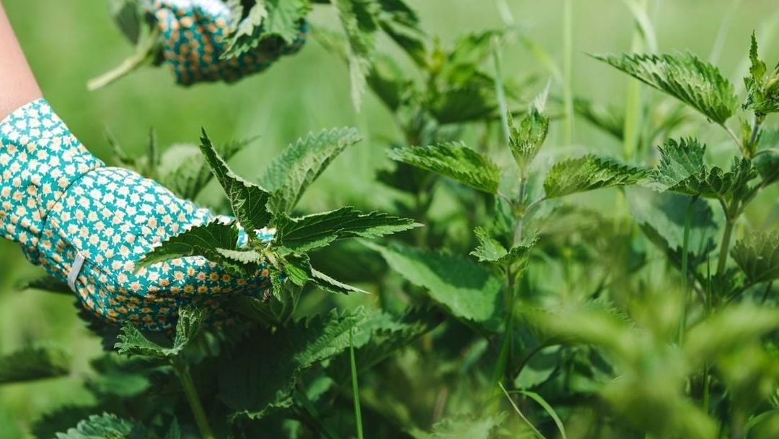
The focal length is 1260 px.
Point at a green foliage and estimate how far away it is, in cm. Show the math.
Location: (681, 80)
Opposite edges: (594, 55), (736, 102)
Span in pixels = sqrt((736 - 594)^2 + (102 - 55)^2) = 150 px
Actual span: about 8.6 cm
Distance = focal length * actual span / span in pixels = 1260 * 8.6 / 150 = 72.2 cm
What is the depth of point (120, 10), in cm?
89.1
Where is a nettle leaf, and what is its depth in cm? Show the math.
Location: (286, 362)
Opposite edges: (221, 398), (363, 310)
Span in pixels = sqrt((363 - 221)^2 + (398 - 310)^2) = 167 px
Actual span: about 10.0 cm
Distance = focal length * actual span / span in pixels = 1260 * 10.0 / 167 = 75.4 cm
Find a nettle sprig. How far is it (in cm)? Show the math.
Location: (278, 217)
Opposite edges: (138, 264), (411, 220)
Span in pixels = sqrt((411 - 138)^2 + (264 - 220)^2) = 277 px
Actual span: about 15.1 cm
Distance = focal length * actual span / span in pixels = 1260 * 15.1 / 277 = 68.7 cm
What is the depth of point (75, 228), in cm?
69.9
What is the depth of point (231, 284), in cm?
70.8
